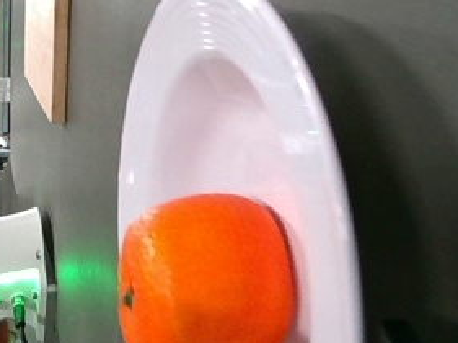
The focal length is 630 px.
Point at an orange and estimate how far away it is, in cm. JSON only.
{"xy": [207, 291], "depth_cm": 21.0}
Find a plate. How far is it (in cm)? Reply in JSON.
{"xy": [225, 115], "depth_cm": 26.4}
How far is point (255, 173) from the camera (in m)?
0.25
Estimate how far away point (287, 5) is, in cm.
24.3
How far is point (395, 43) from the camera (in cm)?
18.4
